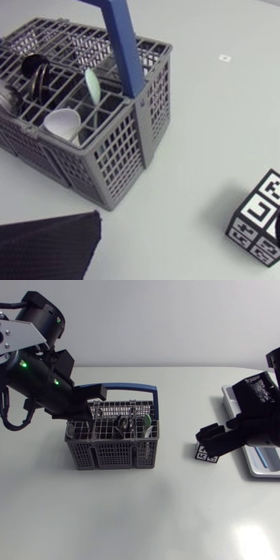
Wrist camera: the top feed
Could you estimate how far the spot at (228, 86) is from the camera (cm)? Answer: 40.1 centimeters
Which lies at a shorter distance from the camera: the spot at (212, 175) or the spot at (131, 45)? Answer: the spot at (131, 45)
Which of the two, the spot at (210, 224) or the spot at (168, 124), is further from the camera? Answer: the spot at (168, 124)
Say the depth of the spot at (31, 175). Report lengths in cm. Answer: 34.8 centimeters
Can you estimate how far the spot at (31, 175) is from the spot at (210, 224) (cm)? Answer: 22.6 centimeters
